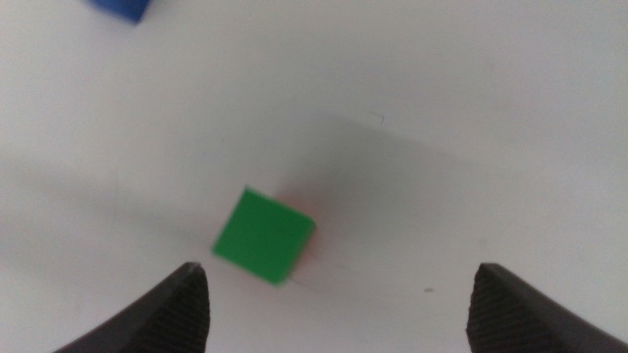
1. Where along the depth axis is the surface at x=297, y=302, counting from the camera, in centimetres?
Close to 37.0 centimetres.
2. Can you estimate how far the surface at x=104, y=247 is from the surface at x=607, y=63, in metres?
approx 0.475 metres
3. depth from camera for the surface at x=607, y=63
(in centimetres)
Depth: 39.8 centimetres.
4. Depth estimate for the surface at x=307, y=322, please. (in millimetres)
367 millimetres.
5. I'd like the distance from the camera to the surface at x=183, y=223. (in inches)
That's 15.3 inches.
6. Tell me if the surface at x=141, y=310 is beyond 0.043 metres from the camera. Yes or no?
yes
